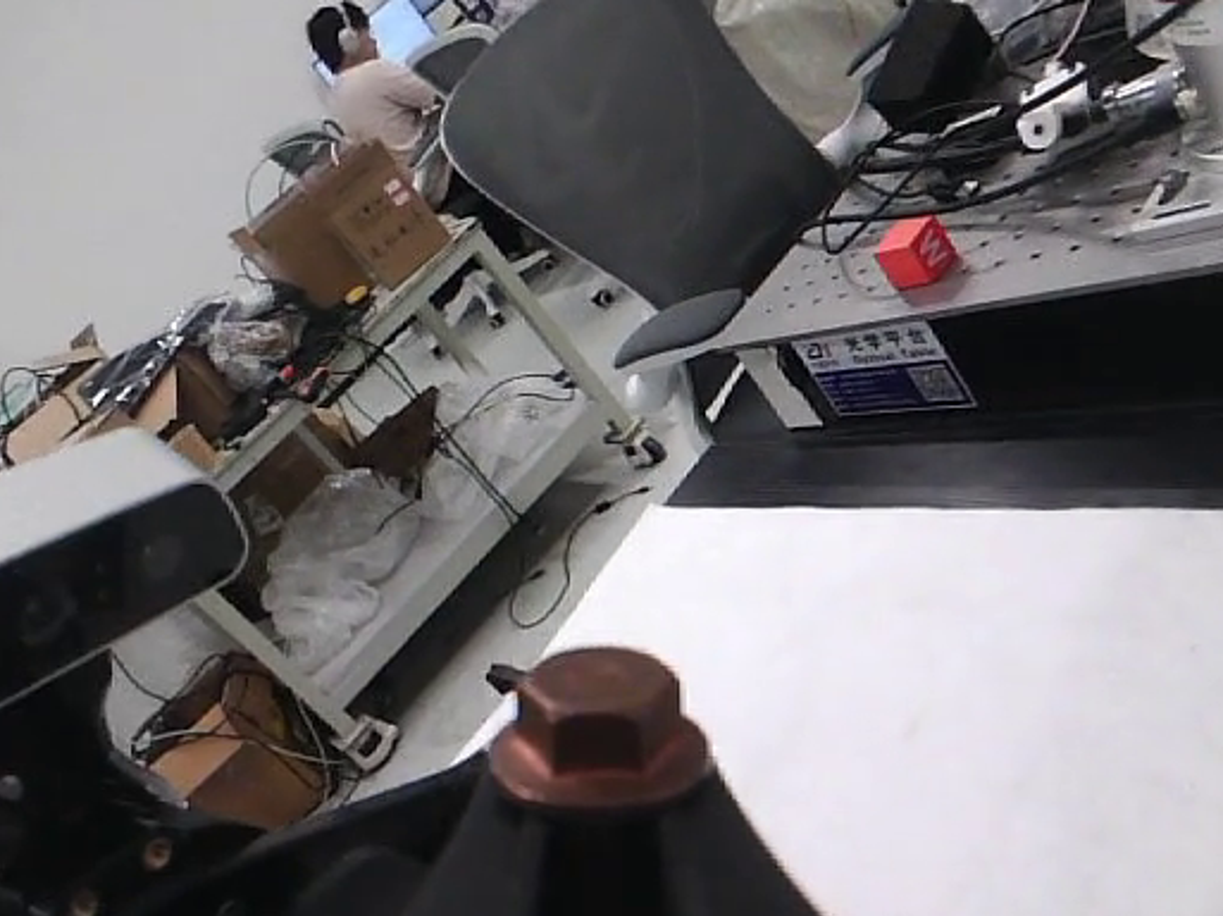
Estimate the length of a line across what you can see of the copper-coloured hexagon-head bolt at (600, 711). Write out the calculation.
Actual size ≈ 1.5 cm
Edge pixels: (600, 650), (600, 809)
Size in pixels = 809 − 650 = 159 px
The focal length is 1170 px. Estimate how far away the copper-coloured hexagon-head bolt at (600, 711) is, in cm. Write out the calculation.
Depth = focal length × actual size / size in pixels = 1170 × 1.5 / 159 = 11.0 cm
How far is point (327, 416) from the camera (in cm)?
281.3
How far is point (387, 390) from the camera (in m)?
3.048
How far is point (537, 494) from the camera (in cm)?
257.2
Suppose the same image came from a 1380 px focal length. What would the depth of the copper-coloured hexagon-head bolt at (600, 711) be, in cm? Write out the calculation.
Depth = focal length × actual size / size in pixels = 1380 × 1.5 / 159 = 13.0 cm
